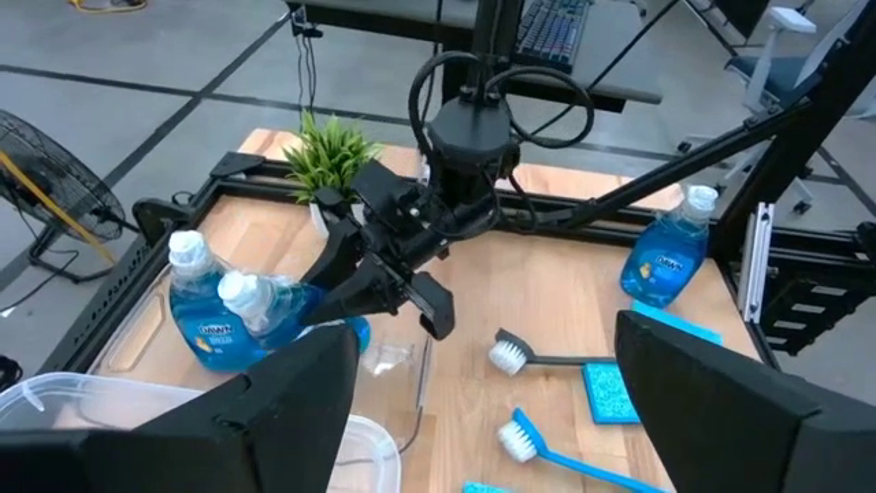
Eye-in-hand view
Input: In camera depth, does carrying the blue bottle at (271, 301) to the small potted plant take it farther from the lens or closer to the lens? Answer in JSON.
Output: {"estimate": "farther"}
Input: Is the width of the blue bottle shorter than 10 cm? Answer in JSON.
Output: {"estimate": true}
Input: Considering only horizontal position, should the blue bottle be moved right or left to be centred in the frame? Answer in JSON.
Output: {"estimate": "right"}
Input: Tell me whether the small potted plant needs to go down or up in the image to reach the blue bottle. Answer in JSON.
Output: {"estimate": "down"}
